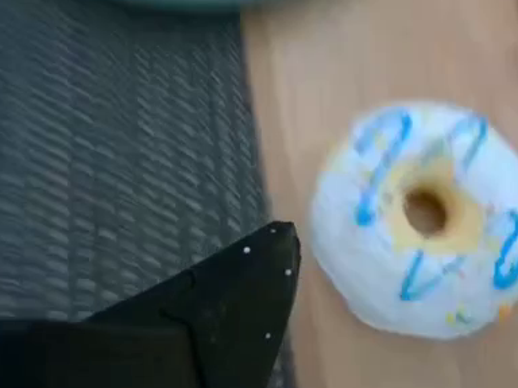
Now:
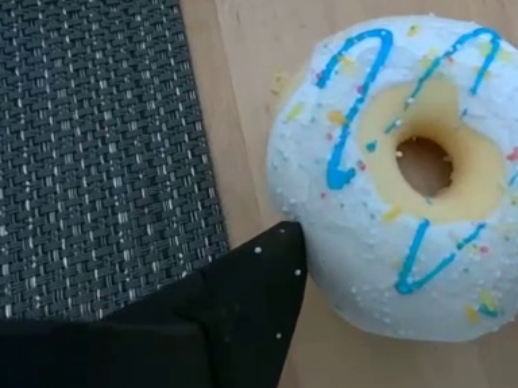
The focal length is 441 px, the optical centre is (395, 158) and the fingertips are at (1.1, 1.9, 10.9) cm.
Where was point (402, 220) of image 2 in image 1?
[406, 249]
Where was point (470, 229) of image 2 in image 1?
[453, 260]
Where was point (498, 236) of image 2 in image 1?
[473, 266]
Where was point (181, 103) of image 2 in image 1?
[247, 149]
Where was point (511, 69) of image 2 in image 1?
[495, 152]
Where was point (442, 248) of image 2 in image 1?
[433, 271]
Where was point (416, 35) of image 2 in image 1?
[428, 121]
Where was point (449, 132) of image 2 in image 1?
[446, 191]
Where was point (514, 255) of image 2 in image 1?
[484, 281]
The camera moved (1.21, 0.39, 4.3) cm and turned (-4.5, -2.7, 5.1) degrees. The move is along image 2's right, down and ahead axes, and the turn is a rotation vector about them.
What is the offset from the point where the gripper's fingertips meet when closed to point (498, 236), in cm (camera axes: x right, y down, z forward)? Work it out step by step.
Match in image 1: (473, 266)
Lens distortion: small, but there's too little parallax to triangulate reliably
Depth by eye ~ 9.1 cm
Right of the camera = (x - centre x) * depth / focal length = (498 - 395) * 9.1 / 441 = 2.1 cm
Down from the camera = (y - centre y) * depth / focal length = (236 - 158) * 9.1 / 441 = 1.6 cm
From the fingertips = (right, down, depth) - fingertips = (2.1, 1.6, 9.1) - (1.1, 1.9, 10.9) = (1.0, -0.3, -1.8) cm
Is that point where the fingertips would close? yes
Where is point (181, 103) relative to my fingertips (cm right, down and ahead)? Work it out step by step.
Match in image 1: (247, 149)
Lens distortion: small
Corrected for the turn = (247, 149) rotated by (4.5, 2.7, -5.1) degrees = (268, 127)
Disparity in x = 268 - 181 = 87 px
Pixels from centre = 268 - 395 = -127 px
Depth = (focal length * move right - pixels from centre * move ahead) / disparity = (441 * 1.21 - (-127) * 4.3) / 87 = (533.61 - (-546.1)) / 87 = 1079.71 / 87 = 12.4 cm
Right of the camera = (x - centre x) * depth / focal length = (181 - 395) * 12.4 / 441 = -6.0 cm
Down from the camera = (y - centre y) * depth / focal length = (103 - 158) * 12.4 / 441 = -1.5 cm
From the fingertips = (right, down, depth) - fingertips = (-6.0, -1.5, 12.4) - (1.1, 1.9, 10.9) = (-7.1, -3.4, 1.5) cm
Is that point where the fingertips would close? no
